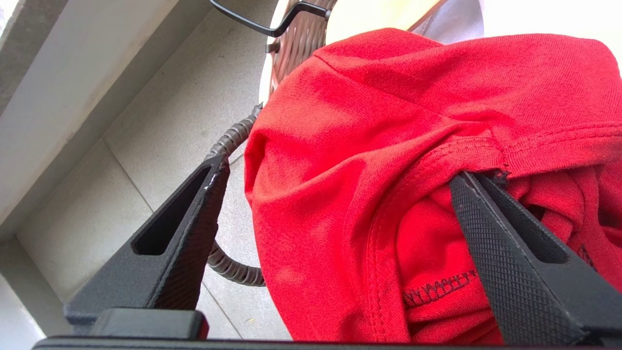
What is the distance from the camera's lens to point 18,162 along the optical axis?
1.954ft

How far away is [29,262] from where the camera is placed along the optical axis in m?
0.918

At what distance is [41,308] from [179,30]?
3.193 feet

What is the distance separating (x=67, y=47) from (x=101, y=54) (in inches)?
2.20

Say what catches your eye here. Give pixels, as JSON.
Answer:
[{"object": "black corrugated handle", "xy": [228, 146]}]

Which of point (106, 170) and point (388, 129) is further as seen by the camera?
point (106, 170)

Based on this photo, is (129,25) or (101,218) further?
(101,218)

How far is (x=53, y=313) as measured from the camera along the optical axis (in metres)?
0.960

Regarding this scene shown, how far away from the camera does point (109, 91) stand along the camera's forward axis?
579 mm

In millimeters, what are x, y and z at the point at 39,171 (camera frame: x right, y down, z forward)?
(-578, -11, 674)

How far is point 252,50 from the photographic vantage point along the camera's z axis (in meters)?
0.567

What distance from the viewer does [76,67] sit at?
1.545ft

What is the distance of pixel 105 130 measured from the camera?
0.700 m

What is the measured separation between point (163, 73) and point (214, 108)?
123 mm

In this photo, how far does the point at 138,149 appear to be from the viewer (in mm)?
697

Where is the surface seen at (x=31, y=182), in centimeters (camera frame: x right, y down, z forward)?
(-61.1, 1.2, 69.3)

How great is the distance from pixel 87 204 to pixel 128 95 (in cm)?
34.1

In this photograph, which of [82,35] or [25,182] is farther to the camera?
[25,182]
